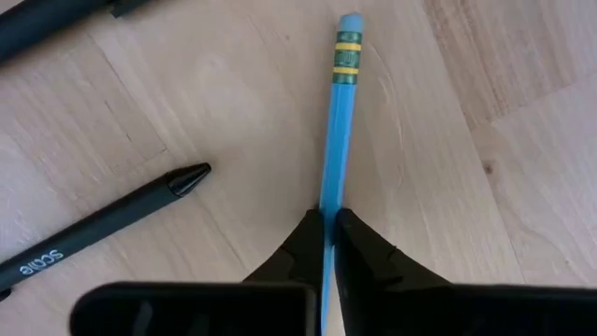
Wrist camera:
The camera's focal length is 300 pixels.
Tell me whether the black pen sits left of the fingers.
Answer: Yes
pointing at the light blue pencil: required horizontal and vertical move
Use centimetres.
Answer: 0.1 to the right, then 3.7 up
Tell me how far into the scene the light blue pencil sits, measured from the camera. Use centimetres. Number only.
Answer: 9.5
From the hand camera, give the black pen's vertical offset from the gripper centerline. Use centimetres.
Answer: 0.1 down
